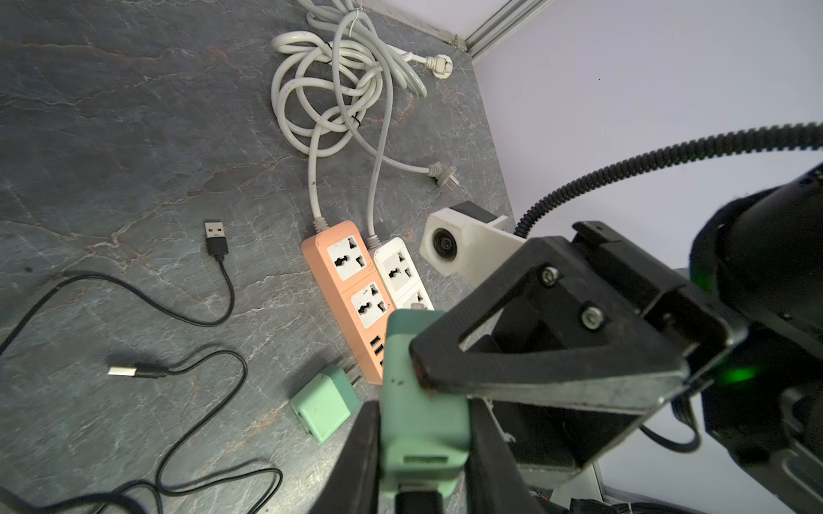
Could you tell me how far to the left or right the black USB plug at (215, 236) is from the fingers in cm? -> That's 16.0 cm to the left.
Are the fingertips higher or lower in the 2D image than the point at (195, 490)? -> In the 2D image, the fingertips appear higher than the point at (195, 490).
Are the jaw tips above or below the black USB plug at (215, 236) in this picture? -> The jaw tips appear below the black USB plug at (215, 236) in the picture.
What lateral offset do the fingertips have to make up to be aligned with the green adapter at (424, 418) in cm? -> About 0.2 cm to the right.
